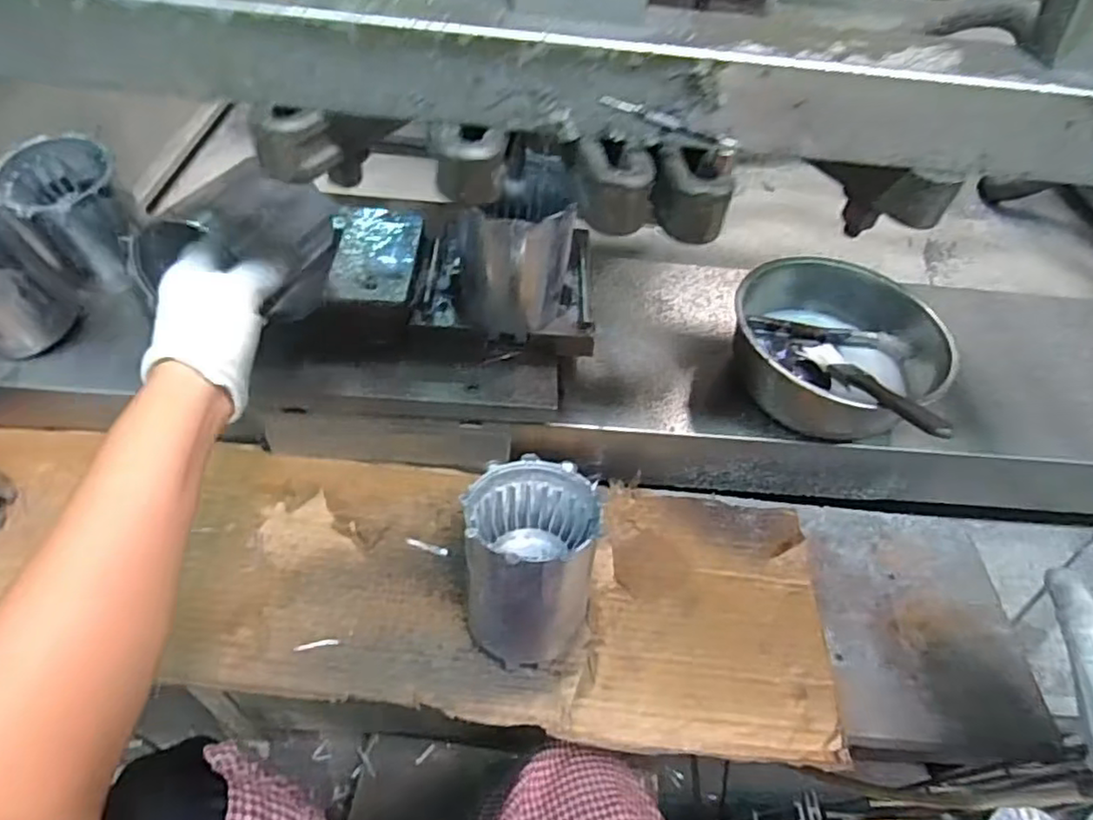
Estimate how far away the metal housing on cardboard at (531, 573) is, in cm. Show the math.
Edge pixels: (531, 455), (531, 667)
Real size ≈ 15.6 cm
Size in the image = 667 - 455 = 212 px
Focal length ≈ 650 px
Depth = focal length * real size / size in the image = 650 * 15.6 / 212 = 47.8 cm
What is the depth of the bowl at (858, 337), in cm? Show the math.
Edge pixels: (732, 349), (957, 349)
Real size ≈ 20.7 cm
Size in the image = 957 - 732 = 225 px
Depth = focal length * real size / size in the image = 650 * 20.7 / 225 = 59.8 cm
